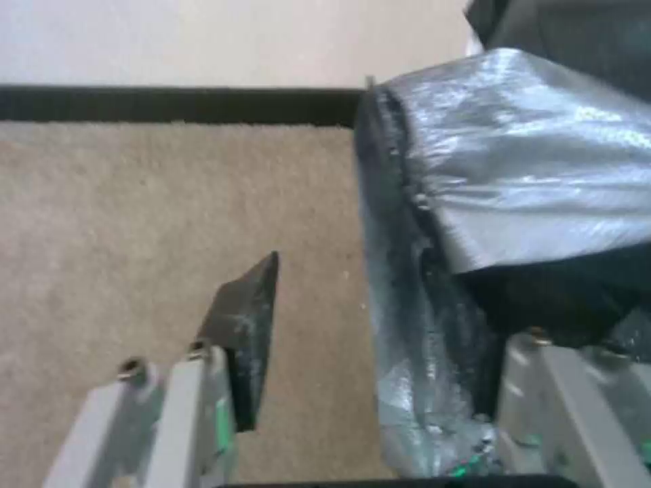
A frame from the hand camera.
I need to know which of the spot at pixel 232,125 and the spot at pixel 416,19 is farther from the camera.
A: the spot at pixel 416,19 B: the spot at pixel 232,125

B: the spot at pixel 232,125

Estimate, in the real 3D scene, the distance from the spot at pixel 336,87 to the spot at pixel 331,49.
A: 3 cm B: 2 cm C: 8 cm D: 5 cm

D: 5 cm

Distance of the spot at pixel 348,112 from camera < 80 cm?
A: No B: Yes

B: Yes

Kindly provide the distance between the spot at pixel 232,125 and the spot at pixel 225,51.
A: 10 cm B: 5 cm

A: 10 cm

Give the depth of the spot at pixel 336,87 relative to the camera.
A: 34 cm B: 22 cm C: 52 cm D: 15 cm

C: 52 cm

